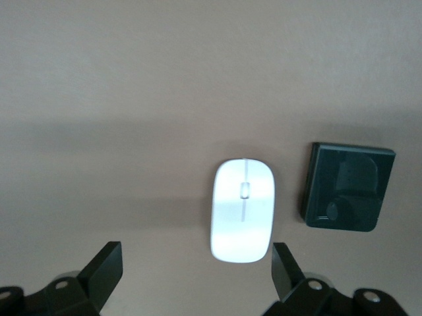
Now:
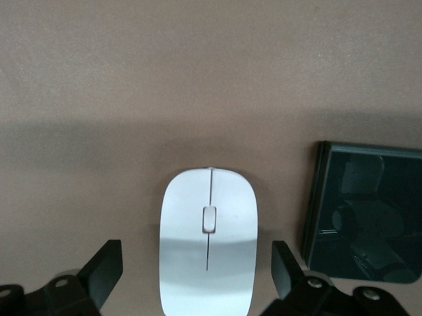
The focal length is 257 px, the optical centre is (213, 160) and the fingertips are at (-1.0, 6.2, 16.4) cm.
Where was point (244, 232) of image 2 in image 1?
[266, 199]
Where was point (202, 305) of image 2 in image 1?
[239, 244]
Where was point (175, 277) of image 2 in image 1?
[222, 226]
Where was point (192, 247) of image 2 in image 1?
[234, 207]
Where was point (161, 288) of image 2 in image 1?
[213, 233]
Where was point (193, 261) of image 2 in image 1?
[234, 215]
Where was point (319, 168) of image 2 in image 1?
[312, 159]
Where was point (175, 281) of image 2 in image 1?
[222, 229]
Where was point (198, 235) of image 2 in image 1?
[237, 199]
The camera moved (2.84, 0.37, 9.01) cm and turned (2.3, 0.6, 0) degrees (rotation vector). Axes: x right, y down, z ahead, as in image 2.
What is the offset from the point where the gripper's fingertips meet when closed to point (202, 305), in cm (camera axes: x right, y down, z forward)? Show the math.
In image 1: (239, 244)
Lens distortion: small
Corrected for the turn = (239, 244) rotated by (-2.3, -0.6, 0) degrees = (237, 255)
Shift in y = 255 - 305 = -50 px
Pixels from centre = 255 - 160 = 95 px
Depth = (focal length · move down - pixels from centre · move ahead) / shift = (257 · 0.37 - 95 · 9.01) / (-50) = (95.09 - 855.95) / (-50) = -760.86 / (-50) = 15.2 cm
Right of the camera = (x - centre x) · depth / focal length = (202 - 213) · 15.2 / 257 = -0.7 cm
Down from the camera = (y - centre y) · depth / focal length = (305 - 160) · 15.2 / 257 = 8.6 cm
Offset = (right, down, depth) - fingertips = (-0.7, 8.6, 15.2) - (-1.0, 6.2, 16.4) = (0.3, 2.4, -1.2) cm
Between the fingers? no
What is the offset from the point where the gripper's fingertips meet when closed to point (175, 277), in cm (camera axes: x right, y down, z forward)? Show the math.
In image 1: (222, 226)
Lens distortion: small
Corrected for the turn = (222, 226) rotated by (-2.3, -0.6, 0) degrees = (219, 237)
Shift in x = 219 - 175 = 44 px
Pixels from centre = 219 - 213 = 6 px
Depth = (focal length · move right - pixels from centre · move ahead) / shift = (257 · 2.84 - 6 · 9.01) / 44 = (729.88 - 54.06) / 44 = 675.82 / 44 = 15.4 cm
Right of the camera = (x - centre x) · depth / focal length = (175 - 213) · 15.4 / 257 = -2.3 cm
Down from the camera = (y - centre y) · depth / focal length = (277 - 160) · 15.4 / 257 = 7.0 cm
Offset = (right, down, depth) - fingertips = (-2.3, 7.0, 15.4) - (-1.0, 6.2, 16.4) = (-1.3, 0.8, -1.0) cm
Between the fingers? yes
